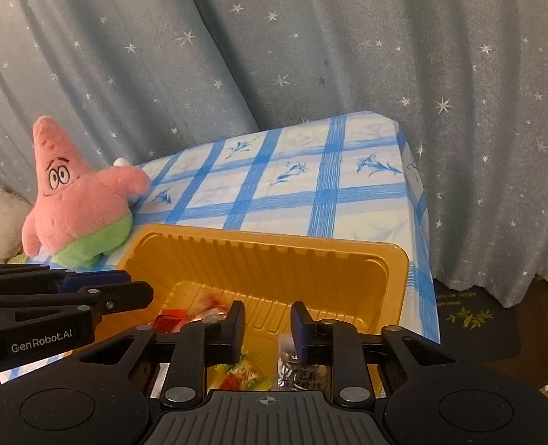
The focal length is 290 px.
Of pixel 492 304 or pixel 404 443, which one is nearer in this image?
pixel 404 443

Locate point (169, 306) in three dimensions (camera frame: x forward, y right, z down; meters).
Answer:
(0.309, -0.116, 0.092)

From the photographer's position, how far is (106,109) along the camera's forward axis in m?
0.63

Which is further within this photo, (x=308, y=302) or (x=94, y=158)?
(x=94, y=158)

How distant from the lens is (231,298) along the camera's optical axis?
0.29 m

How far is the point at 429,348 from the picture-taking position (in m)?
0.07

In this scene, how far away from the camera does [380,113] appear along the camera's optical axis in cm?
51.0

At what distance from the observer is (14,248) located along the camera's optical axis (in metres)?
0.91

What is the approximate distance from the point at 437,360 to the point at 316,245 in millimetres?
144

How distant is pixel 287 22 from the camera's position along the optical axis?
456 millimetres

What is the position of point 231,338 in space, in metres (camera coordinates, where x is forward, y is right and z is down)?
(0.091, -0.014, 0.038)

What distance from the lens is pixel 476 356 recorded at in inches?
28.95

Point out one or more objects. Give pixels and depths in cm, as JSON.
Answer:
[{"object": "yellow-green candy", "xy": [238, 374], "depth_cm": 21.4}, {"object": "dark foil packet", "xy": [300, 372], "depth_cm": 18.7}, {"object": "blurred red snack", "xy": [208, 308], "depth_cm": 28.4}]

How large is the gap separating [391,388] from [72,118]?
0.89 m

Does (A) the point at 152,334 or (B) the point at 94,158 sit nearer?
(A) the point at 152,334

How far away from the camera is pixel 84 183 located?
0.38 meters

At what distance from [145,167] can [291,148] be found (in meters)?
0.38

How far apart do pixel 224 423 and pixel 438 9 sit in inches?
23.70
